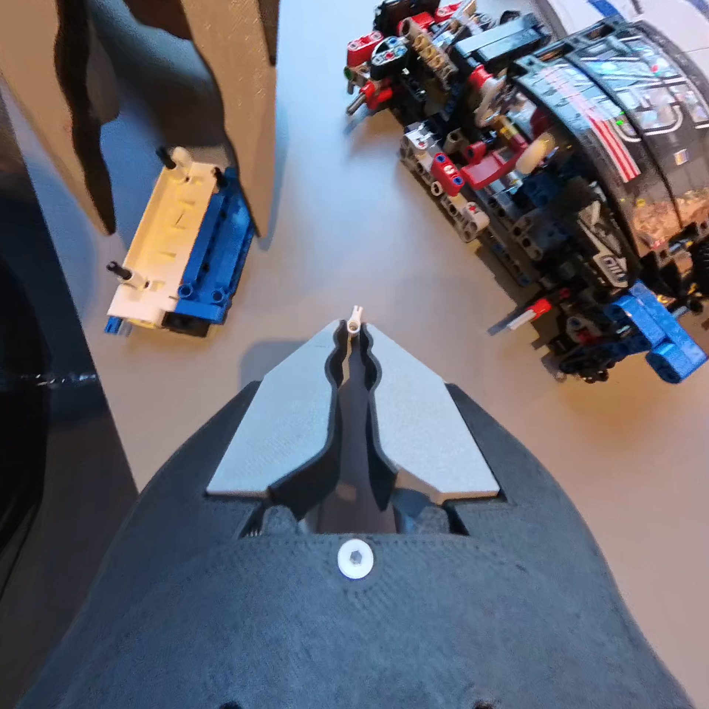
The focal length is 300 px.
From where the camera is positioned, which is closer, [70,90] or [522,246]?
[70,90]

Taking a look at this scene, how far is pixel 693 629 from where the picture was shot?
138 millimetres

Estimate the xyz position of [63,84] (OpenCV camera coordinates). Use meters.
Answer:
(-0.100, -0.093, 0.103)

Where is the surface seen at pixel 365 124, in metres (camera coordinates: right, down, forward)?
(0.007, -0.147, 0.190)

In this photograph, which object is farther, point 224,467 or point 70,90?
point 70,90

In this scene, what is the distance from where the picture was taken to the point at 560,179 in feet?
0.425

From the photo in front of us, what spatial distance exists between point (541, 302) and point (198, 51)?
6.96 inches

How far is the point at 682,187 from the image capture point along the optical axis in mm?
116

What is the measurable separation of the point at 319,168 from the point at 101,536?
280 mm

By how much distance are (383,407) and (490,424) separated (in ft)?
0.097

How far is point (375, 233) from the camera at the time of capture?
173 millimetres

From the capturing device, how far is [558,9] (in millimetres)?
222

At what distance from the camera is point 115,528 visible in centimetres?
20.4

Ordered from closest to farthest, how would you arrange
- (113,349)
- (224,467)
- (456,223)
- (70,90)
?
1. (224,467)
2. (70,90)
3. (113,349)
4. (456,223)

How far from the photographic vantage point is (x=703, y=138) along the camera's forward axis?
0.389 ft

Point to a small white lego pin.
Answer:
(353, 321)

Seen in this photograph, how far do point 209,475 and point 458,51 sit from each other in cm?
20.0

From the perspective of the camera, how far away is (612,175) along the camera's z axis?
0.109 m
